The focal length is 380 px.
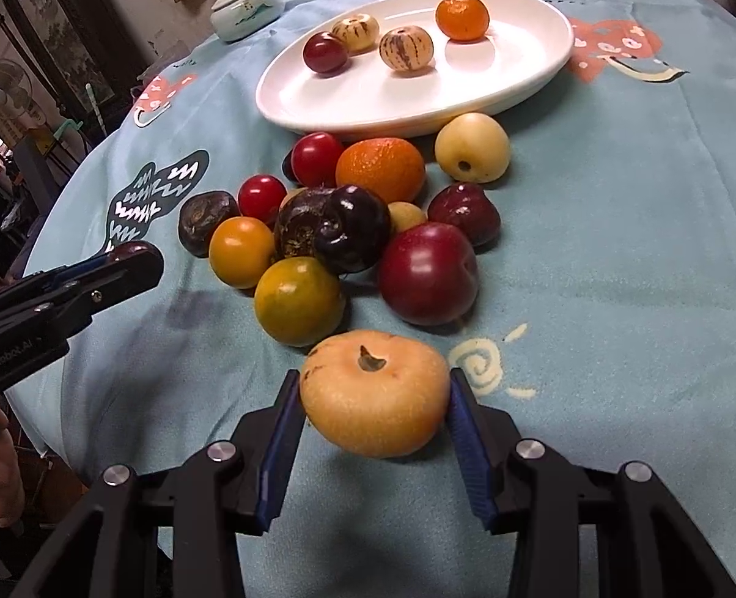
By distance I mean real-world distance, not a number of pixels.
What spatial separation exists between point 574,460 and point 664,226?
0.12 metres

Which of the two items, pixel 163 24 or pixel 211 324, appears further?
pixel 163 24

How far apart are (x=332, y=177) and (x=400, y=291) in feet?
0.29

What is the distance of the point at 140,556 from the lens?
0.05m

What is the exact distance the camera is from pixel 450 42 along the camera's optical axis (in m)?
0.26

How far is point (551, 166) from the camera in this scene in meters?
0.18

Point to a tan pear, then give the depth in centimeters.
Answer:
(375,400), 9.7 centimeters

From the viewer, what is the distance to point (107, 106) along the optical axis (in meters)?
1.28

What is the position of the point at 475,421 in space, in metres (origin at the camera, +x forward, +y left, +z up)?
(0.087, -0.026, -0.031)

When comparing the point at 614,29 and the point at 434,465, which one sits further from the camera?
the point at 614,29

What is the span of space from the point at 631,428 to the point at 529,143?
0.527ft

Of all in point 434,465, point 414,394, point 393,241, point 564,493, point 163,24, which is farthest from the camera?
point 163,24

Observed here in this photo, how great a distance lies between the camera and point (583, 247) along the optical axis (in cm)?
14.8

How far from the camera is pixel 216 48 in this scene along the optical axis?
525 millimetres

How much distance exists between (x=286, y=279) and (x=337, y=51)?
0.772 ft

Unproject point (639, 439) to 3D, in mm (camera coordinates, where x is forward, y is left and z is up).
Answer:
(101, -95, -51)

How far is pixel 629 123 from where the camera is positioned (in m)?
0.17

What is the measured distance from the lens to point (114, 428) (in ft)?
0.57
